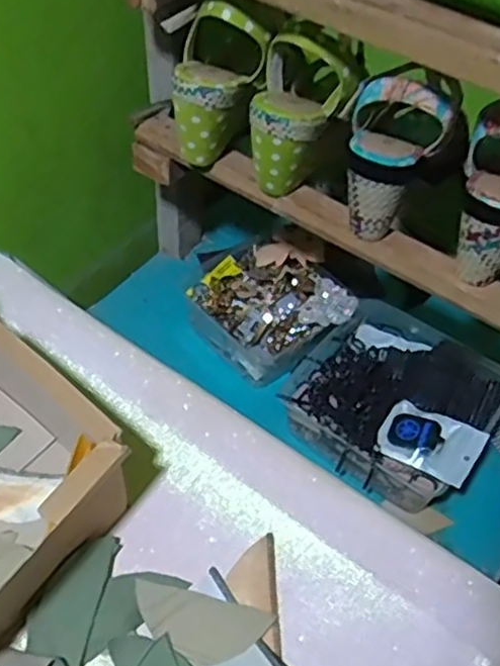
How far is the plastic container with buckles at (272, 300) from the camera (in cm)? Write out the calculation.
Endpoints: (205, 338), (318, 242)
Actual size ≈ 17.9 cm
Size in the image = √((318 - 205)² + (338 - 242)²) = 148 px
Focal length ≈ 700 px
Distance from the camera = focal length × actual size / size in the image = 700 × 17.9 / 148 = 84.7 cm
